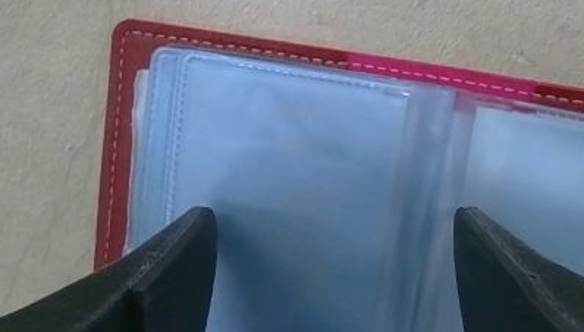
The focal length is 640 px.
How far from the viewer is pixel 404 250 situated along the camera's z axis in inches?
5.92

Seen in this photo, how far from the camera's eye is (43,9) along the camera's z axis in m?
0.165

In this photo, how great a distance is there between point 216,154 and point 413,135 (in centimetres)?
4.7

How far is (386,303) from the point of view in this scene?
0.505 ft

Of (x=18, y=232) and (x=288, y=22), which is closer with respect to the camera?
(x=288, y=22)

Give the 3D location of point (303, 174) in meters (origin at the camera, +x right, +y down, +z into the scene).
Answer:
(0.003, 0.002, 0.150)

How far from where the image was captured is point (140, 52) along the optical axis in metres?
0.162

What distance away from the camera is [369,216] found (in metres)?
0.149

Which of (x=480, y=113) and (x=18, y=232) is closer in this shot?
(x=480, y=113)

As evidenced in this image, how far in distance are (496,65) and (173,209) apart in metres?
0.085

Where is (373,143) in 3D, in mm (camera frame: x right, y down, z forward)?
(19, -5, 145)

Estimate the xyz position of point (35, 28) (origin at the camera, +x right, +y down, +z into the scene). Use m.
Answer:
(-0.065, -0.035, 0.167)

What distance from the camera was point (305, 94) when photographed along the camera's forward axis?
14.6cm

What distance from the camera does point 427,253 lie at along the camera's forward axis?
15.2 cm

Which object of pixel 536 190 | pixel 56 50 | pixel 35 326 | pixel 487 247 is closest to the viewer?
pixel 35 326

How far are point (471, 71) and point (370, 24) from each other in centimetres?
2.6

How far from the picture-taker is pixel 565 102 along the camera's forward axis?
0.143 m

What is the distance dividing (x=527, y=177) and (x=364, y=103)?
4.1cm

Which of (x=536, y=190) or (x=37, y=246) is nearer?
(x=536, y=190)

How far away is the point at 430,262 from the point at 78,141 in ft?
0.314

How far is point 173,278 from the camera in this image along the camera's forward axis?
112 millimetres

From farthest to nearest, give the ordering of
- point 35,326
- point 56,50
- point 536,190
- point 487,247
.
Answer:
1. point 56,50
2. point 536,190
3. point 487,247
4. point 35,326

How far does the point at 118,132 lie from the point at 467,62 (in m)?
0.090
